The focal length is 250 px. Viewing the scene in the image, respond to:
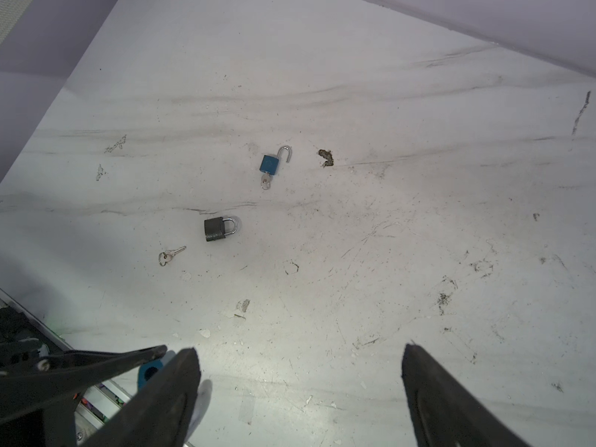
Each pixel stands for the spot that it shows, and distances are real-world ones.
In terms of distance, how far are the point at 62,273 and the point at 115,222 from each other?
0.382 ft

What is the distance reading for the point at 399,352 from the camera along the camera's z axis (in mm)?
342

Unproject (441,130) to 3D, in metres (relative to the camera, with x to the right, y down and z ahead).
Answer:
(0.220, -0.134, 0.381)

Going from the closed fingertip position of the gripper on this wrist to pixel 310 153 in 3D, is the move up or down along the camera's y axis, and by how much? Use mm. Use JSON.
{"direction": "up", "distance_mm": 153}

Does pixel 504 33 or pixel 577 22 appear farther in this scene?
pixel 504 33

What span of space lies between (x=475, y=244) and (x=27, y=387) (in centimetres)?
43.9

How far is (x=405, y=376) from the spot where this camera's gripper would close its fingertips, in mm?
42

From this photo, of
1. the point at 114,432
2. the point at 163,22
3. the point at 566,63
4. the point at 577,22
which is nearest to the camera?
the point at 114,432

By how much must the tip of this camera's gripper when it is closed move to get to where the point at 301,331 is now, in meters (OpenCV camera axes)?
(0.006, 0.095, 0.265)

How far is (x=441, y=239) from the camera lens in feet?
1.174

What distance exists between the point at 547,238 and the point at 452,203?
12.7cm

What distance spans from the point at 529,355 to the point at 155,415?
43.5 cm

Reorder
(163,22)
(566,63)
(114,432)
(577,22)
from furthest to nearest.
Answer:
(163,22) > (566,63) > (577,22) > (114,432)

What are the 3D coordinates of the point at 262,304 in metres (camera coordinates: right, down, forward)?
(-0.052, 0.110, 0.372)

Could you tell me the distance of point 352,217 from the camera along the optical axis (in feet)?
1.236

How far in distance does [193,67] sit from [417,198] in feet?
1.445

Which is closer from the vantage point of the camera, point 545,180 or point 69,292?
point 545,180

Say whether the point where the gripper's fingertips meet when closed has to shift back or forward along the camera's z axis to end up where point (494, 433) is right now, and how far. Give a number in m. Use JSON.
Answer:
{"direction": "back", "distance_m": 0.036}

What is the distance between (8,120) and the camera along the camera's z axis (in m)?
0.457

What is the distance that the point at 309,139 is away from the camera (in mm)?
403

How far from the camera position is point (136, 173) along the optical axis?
16.91 inches

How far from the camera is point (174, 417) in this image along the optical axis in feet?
0.269

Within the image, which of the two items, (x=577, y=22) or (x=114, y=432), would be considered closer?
(x=114, y=432)

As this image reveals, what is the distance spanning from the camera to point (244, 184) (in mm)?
404

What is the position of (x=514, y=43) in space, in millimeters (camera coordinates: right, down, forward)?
(348, -271, 396)

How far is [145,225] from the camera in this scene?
41.3 centimetres

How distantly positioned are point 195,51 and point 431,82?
0.416m
